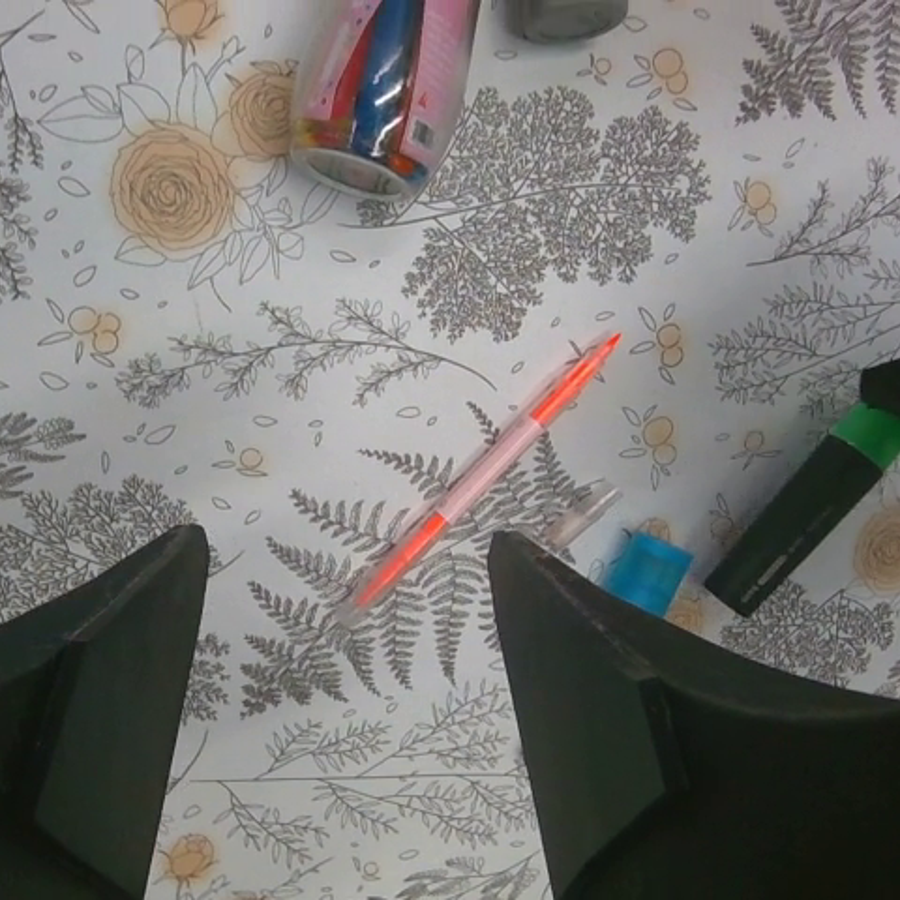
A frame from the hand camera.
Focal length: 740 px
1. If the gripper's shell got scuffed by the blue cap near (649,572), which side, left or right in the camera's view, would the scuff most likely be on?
right
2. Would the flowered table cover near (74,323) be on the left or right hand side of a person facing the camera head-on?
right
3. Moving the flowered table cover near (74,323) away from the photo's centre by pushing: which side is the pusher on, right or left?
right
